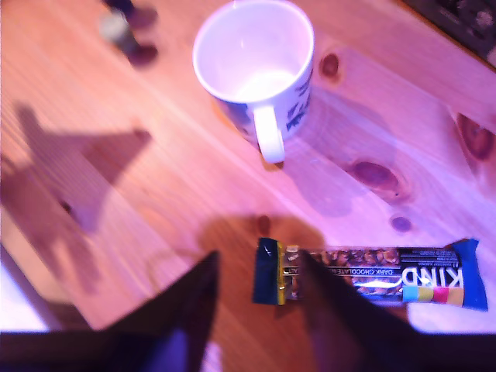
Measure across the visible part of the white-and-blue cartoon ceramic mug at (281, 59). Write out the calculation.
Actual size ~ 7.8 cm
Edge pixels: (223, 108), (314, 33)
Size in pixels = sqrt((314 - 223)**2 + (108 - 33)**2) = 118 px
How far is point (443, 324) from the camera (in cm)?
24.5
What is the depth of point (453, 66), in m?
0.302
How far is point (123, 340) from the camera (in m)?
0.058
